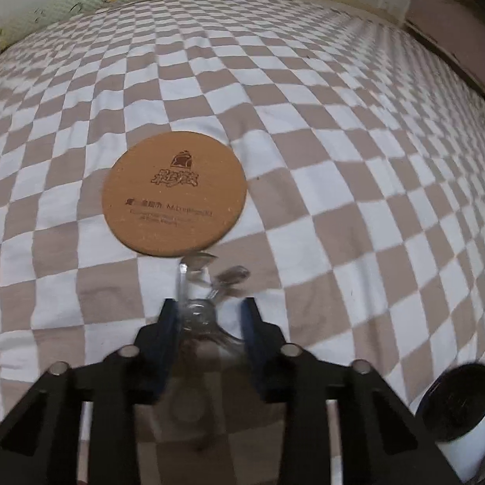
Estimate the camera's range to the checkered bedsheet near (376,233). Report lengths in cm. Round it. 14
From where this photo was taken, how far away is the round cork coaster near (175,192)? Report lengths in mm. 147
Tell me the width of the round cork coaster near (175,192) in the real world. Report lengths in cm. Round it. 10
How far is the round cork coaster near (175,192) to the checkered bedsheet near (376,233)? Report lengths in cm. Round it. 14
